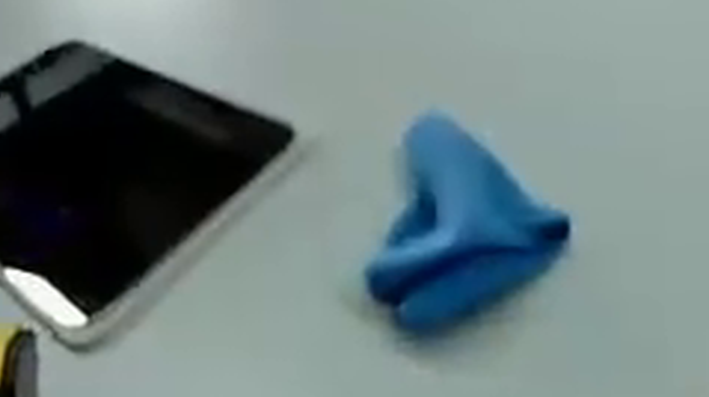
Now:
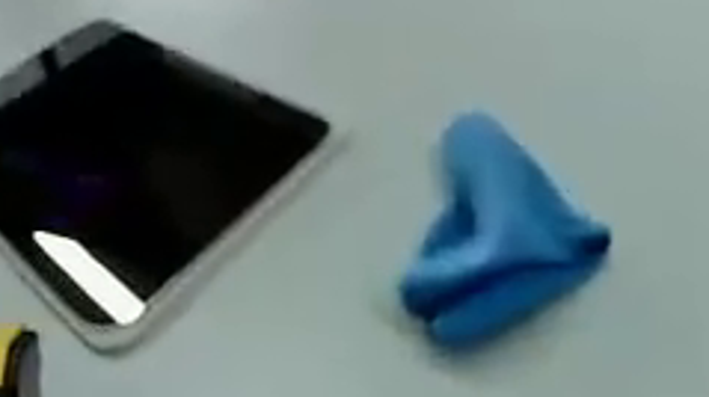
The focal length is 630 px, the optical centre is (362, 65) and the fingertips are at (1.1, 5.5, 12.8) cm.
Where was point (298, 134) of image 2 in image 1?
[264, 140]
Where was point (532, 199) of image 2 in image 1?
[493, 193]
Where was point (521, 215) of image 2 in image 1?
[482, 206]
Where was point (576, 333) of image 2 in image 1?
[539, 321]
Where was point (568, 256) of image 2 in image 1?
[528, 242]
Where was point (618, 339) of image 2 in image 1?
[583, 323]
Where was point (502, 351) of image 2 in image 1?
[467, 337]
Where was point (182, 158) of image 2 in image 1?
[152, 165]
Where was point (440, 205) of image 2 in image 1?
[403, 203]
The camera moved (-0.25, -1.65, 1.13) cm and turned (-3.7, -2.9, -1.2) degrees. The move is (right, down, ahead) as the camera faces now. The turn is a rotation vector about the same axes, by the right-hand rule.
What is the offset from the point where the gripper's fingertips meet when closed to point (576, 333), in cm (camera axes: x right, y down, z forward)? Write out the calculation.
Same point in image 1: (539, 321)
Lens distortion: too large to triangulate
Estimated depth ≈ 21.2 cm
Right of the camera ≈ 8.1 cm
Down from the camera ≈ 10.1 cm
From the fingertips = (right, down, depth) - fingertips = (8.1, 10.1, 21.2) - (1.1, 5.5, 12.8) = (7.0, 4.6, 8.4) cm
Is that point where the fingertips would close? no
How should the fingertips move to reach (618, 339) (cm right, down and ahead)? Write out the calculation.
Same point in image 1: (583, 323)
Lens distortion: too large to triangulate
Estimated depth ≈ 20.7 cm
Right of the camera ≈ 9.6 cm
Down from the camera ≈ 10.3 cm
From the fingertips = (right, down, depth) - fingertips = (9.6, 10.3, 20.7) - (1.1, 5.5, 12.8) = (8.5, 4.8, 7.9) cm
Is that point where the fingertips would close? no
